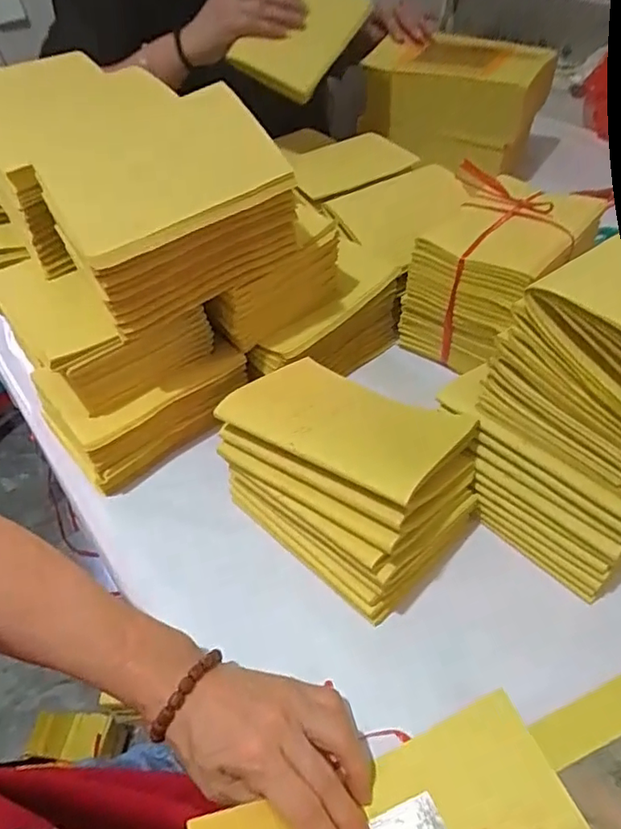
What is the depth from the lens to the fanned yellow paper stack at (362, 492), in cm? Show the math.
Opposite edges: (237, 389), (440, 565)
Actual size parallel to the image plane ≈ 20.5 cm
Size in the image = √((440 − 237)² + (565 − 389)²) = 269 px
Focal length ≈ 560 px
Depth = focal length × actual size ÷ size in the image = 560 × 20.5 ÷ 269 = 42.7 cm
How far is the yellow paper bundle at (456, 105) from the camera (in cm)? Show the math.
Opposite edges: (363, 68), (556, 68)
Actual size parallel to the image plane ≈ 28.5 cm
Size in the image = 556 − 363 = 193 px
Depth = focal length × actual size ÷ size in the image = 560 × 28.5 ÷ 193 = 82.7 cm
